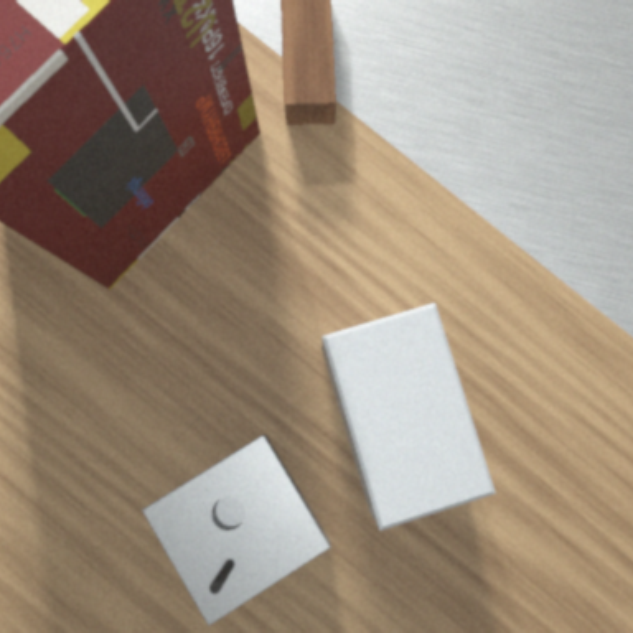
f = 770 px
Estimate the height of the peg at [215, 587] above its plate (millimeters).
About 47 millimetres.
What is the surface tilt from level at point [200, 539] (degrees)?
About 0°.
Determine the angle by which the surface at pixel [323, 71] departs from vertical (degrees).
About 89°.
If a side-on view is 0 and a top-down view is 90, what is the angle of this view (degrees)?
About 82°.
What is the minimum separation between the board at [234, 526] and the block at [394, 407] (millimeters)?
About 22 millimetres.
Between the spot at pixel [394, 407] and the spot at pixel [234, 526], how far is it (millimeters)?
About 100 millimetres.
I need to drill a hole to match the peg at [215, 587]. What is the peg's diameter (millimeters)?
About 4 millimetres.
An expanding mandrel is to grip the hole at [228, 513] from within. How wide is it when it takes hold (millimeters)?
About 14 millimetres.
